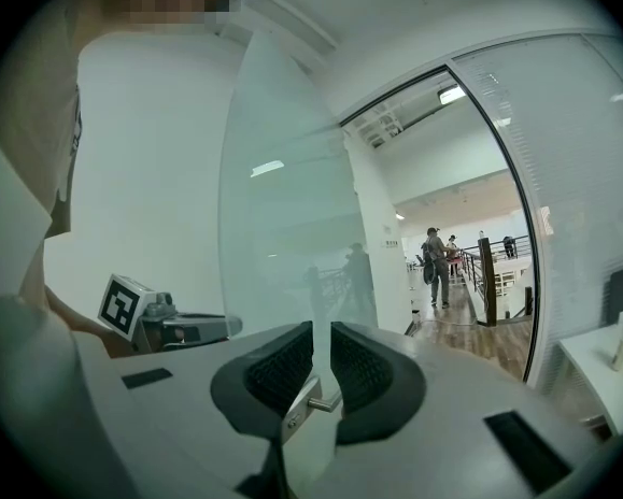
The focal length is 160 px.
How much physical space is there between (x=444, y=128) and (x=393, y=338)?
319.3 cm

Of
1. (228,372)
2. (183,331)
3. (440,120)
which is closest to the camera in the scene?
(228,372)

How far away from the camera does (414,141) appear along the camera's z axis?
2.062m

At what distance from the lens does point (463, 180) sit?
1636mm

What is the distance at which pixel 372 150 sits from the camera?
248.7 cm

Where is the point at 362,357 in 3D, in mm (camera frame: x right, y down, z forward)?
(24, 53, 70)

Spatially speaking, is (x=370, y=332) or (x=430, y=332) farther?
(x=430, y=332)

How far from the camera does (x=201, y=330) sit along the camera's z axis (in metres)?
0.211

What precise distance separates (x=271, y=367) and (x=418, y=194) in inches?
111.48

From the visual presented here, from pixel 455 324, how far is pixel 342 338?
3.094 meters

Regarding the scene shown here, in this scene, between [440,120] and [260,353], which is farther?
[440,120]

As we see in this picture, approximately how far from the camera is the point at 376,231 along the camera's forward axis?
5.791 ft

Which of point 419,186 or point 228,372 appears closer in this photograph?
point 228,372

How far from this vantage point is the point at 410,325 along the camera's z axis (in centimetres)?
223.9

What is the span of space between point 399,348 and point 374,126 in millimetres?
2891

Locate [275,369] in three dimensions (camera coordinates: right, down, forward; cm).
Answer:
(-1.8, 5.9, 6.9)

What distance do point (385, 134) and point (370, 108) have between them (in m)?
1.827

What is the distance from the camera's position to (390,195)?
2.483 meters

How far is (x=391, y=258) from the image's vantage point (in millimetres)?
1931

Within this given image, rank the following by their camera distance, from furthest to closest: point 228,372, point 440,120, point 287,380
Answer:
point 440,120
point 287,380
point 228,372

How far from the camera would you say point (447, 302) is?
274.9 centimetres

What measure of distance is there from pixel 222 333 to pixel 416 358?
0.914 feet

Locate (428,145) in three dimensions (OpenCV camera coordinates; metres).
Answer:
(1.840, -1.628, 1.915)
